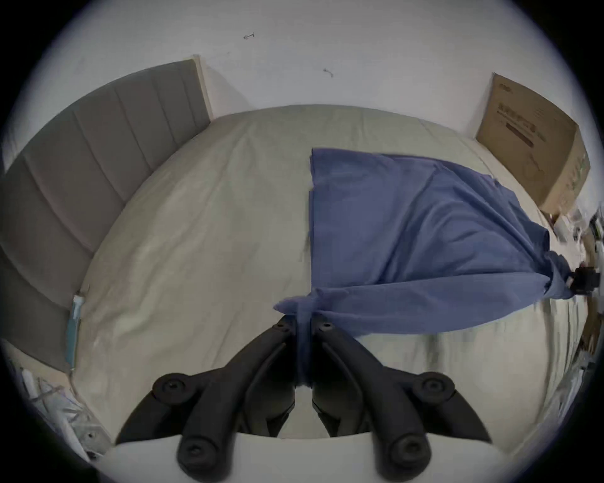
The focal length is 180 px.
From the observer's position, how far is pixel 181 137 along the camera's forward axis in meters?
0.51

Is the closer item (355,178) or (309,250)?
(309,250)

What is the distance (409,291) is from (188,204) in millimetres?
342

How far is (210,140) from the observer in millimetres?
467

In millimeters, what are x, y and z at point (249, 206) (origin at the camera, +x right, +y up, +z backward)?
(-78, 53, -252)

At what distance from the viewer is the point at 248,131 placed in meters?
0.47

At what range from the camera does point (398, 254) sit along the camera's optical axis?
18.5 centimetres

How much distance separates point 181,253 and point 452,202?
1.391 feet

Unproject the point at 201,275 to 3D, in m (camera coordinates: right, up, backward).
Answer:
(-0.119, -0.039, -0.188)

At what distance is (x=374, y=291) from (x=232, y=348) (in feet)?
0.46

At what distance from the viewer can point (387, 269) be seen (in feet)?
0.58

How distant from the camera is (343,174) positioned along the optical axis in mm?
279

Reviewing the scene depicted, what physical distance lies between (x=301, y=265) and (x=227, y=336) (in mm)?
108

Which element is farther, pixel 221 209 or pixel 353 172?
pixel 353 172

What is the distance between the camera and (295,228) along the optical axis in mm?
223

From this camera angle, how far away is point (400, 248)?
7.47 inches

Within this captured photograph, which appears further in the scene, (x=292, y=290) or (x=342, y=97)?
(x=342, y=97)
